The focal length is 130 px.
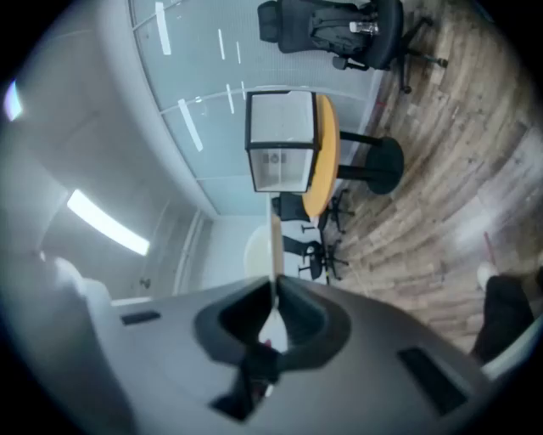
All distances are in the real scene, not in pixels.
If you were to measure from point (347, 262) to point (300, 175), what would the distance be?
52.44 inches

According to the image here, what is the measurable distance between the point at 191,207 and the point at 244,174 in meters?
1.660

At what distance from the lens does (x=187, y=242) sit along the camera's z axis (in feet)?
6.930

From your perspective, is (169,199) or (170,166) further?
(169,199)

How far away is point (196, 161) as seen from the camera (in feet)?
5.195

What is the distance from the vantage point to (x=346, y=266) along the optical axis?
1.554 meters

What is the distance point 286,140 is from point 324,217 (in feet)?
3.735

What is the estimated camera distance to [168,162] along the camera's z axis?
1.554 metres

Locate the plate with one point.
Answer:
(259, 252)

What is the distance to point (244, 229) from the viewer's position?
2.624m

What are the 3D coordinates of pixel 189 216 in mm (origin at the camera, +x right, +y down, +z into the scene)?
(-2053, 32, 2801)

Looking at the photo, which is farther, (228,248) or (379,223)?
(228,248)

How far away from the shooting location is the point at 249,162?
0.832 meters

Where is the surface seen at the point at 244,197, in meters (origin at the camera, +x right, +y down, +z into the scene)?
(-0.511, -0.310, 2.228)

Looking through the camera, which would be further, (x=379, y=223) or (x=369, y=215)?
(x=369, y=215)

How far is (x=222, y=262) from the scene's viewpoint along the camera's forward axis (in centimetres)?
230.6

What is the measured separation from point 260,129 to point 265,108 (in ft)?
0.481

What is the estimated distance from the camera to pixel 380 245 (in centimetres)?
98.1
